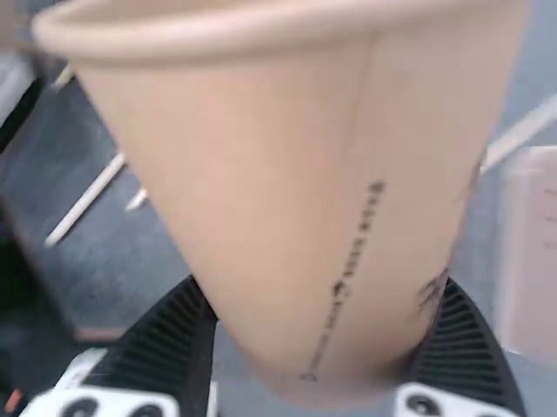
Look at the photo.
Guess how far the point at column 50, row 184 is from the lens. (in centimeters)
21.4 cm

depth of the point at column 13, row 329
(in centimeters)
21.9 cm

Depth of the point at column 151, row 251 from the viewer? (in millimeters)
227 mm

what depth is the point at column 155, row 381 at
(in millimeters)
81 mm

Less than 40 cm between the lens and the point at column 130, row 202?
yes

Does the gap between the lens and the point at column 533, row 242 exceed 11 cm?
yes

